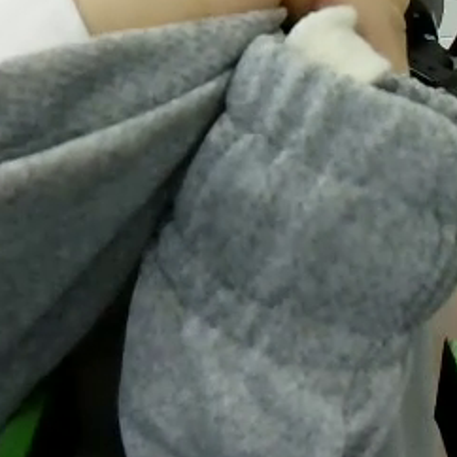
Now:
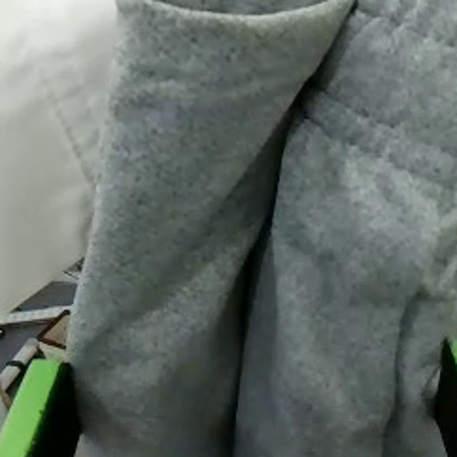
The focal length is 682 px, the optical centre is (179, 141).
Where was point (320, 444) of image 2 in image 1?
out of view
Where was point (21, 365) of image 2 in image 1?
hidden
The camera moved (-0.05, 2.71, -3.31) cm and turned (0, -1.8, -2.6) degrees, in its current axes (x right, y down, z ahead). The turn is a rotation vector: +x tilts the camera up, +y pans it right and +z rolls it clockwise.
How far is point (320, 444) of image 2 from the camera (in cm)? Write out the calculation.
In image 1: out of view, so can't triangulate
Depth ≈ 12.9 cm
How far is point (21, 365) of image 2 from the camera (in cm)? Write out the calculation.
In image 1: hidden, so can't triangulate
Depth ≈ 196.1 cm
